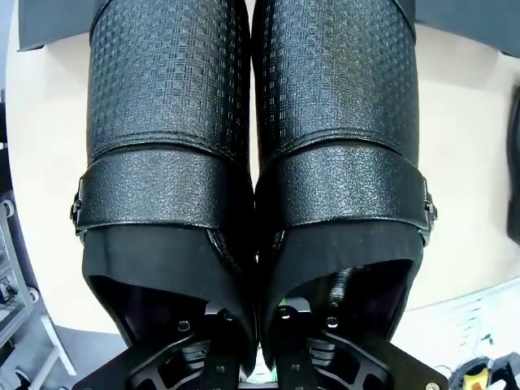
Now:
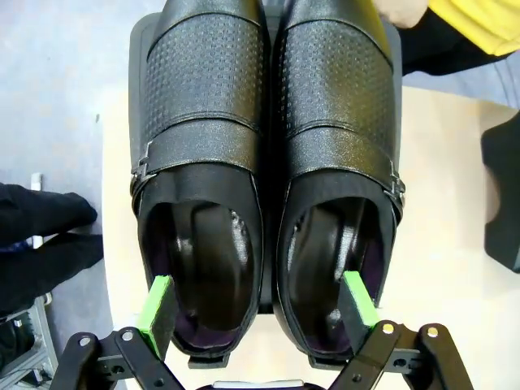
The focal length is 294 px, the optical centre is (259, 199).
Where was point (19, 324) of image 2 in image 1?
out of view
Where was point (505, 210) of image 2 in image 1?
out of view
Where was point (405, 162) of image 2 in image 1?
out of view
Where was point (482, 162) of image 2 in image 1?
out of view
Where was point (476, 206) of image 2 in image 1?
out of view
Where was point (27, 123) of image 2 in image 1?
out of view
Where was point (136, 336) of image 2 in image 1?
on the gripper
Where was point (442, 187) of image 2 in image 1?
out of view
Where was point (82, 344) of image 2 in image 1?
on the gripper
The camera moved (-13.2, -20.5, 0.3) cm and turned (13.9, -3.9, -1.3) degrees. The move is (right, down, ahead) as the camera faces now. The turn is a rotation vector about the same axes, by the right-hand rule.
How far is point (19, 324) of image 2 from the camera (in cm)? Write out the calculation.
Match in image 1: out of view, so can't triangulate
Depth by eye: about 95.4 cm
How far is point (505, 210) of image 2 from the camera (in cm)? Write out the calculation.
Match in image 1: out of view, so can't triangulate
Depth by eye: about 27.5 cm
